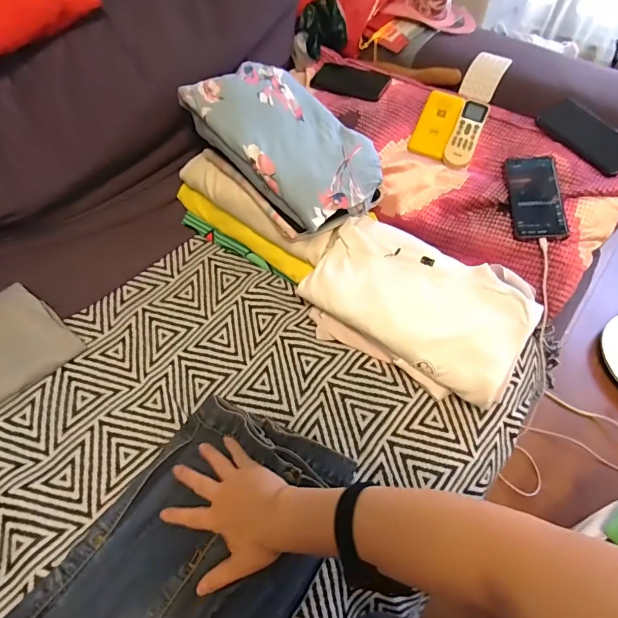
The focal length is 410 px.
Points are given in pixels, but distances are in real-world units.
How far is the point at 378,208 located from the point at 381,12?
481 mm

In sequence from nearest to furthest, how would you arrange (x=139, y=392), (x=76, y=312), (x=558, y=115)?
(x=139, y=392), (x=76, y=312), (x=558, y=115)

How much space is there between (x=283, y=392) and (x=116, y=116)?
0.523 meters

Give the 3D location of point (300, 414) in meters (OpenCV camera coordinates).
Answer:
(-0.013, 0.151, 0.582)

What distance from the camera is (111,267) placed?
706mm

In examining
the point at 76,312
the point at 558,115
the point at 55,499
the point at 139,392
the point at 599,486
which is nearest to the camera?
the point at 55,499

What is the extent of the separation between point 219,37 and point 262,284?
425 millimetres

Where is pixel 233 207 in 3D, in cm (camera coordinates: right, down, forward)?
(-13.0, -17.6, 70.1)

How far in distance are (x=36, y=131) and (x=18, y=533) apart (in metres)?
0.551

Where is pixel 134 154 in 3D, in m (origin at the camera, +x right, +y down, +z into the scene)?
(-0.302, -0.267, 0.700)

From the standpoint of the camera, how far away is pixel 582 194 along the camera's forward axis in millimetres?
646

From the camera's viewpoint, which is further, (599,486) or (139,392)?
(599,486)

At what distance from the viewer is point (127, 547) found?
0.484m

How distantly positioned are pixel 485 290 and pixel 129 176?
61.3 centimetres

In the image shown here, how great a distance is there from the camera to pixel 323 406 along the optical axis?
0.583 metres

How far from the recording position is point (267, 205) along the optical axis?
0.636m

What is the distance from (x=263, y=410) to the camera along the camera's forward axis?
23.22 inches

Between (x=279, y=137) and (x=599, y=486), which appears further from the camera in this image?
(x=599, y=486)

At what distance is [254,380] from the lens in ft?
2.024

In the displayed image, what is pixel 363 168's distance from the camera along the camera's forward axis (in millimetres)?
603

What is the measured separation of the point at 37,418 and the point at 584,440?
1.167 meters

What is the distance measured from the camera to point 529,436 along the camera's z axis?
0.959m
